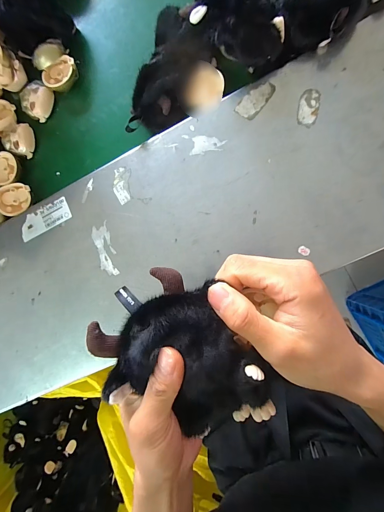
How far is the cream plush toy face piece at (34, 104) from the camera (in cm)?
39.0
